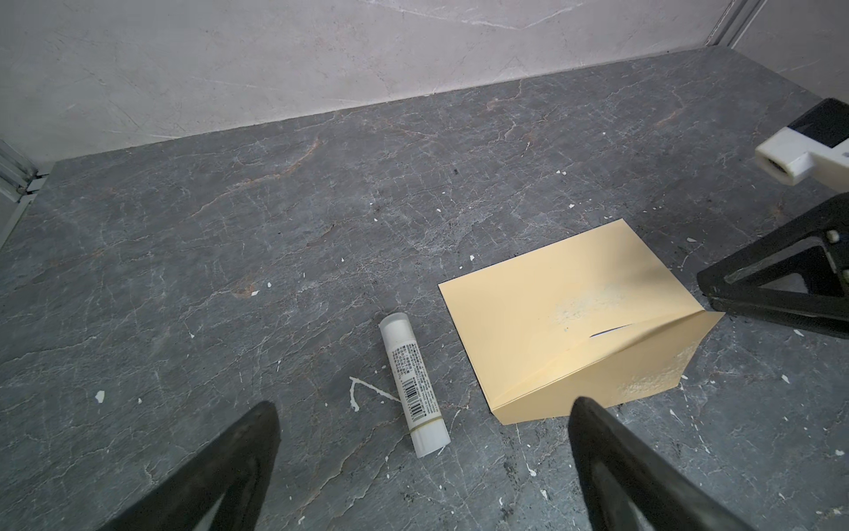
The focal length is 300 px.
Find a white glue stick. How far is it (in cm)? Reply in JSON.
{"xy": [429, 432], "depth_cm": 20.1}
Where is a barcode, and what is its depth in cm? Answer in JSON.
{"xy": [414, 402], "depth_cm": 21.1}
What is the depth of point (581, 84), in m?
0.485
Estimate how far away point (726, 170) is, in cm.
37.1
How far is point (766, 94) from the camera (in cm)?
46.5
